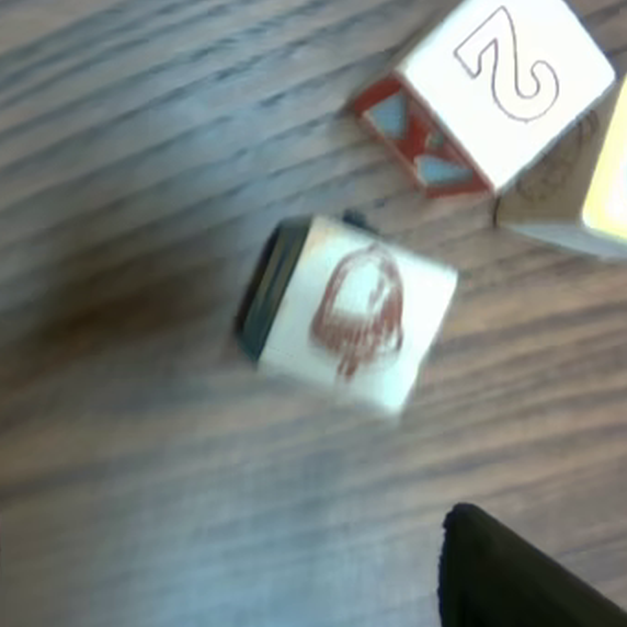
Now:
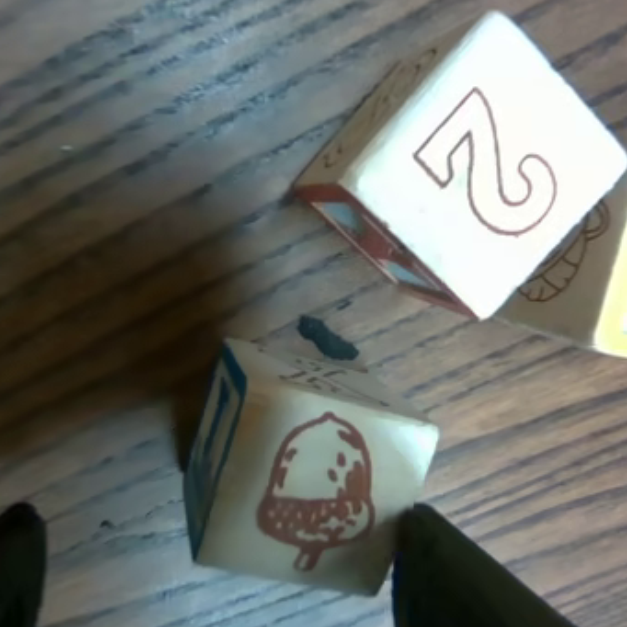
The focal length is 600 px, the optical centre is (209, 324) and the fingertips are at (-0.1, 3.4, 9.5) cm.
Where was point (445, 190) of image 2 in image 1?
[475, 80]
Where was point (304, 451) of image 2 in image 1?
[353, 273]
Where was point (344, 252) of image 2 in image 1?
[385, 161]
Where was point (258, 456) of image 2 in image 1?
[317, 273]
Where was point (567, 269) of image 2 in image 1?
[563, 169]
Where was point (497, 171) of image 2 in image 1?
[514, 71]
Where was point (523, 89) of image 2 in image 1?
[538, 10]
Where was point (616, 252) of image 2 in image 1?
[602, 147]
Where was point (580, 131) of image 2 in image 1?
[579, 48]
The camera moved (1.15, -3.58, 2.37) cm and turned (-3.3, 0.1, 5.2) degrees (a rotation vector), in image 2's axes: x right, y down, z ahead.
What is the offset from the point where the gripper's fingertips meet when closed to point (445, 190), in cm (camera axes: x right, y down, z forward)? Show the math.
In image 1: (475, 80)
Lens distortion: small
Without the rotation = (475, 80) rotated by (3.3, -0.1, -5.2) degrees = (455, 15)
Shift in y = 15 - 190 = -175 px
Pixels from centre = 15 - 324 = -309 px
Depth = (focal length · move down - pixels from centre · move ahead) / shift = (600 · (-3.58) - (-309) · 2.37) / (-175) = (-2148 - (-732.33)) / (-175) = -1415.67 / (-175) = 8.1 cm
Right of the camera = (x - centre x) · depth / focal length = (445 - 209) · 8.1 / 600 = 3.2 cm
Down from the camera = (y - centre y) · depth / focal length = (190 - 324) · 8.1 / 600 = -1.8 cm
From the fingertips = (right, down, depth) - fingertips = (3.2, -1.8, 8.1) - (-0.1, 3.4, 9.5) = (3.3, -5.2, -1.4) cm
Would the fingertips close on that exact spot? no
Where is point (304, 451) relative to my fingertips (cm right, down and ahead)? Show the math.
In image 1: (353, 273)
Lens distortion: small
Without the rotation = (353, 273) rotated by (3.3, -0.1, -5.2) degrees = (346, 225)
Shift in y = 225 - 451 = -226 px
Pixels from centre = 225 - 324 = -99 px
Depth = (focal length · move down - pixels from centre · move ahead) / shift = (600 · (-3.58) - (-99) · 2.37) / (-226) = (-2148 - (-234.63)) / (-226) = -1913.37 / (-226) = 8.5 cm
Right of the camera = (x - centre x) · depth / focal length = (304 - 209) · 8.5 / 600 = 1.3 cm
Down from the camera = (y - centre y) · depth / focal length = (451 - 324) · 8.5 / 600 = 1.8 cm
From the fingertips = (right, down, depth) - fingertips = (1.3, 1.8, 8.5) - (-0.1, 3.4, 9.5) = (1.4, -1.6, -1.0) cm
Would the fingertips close on that exact spot? no
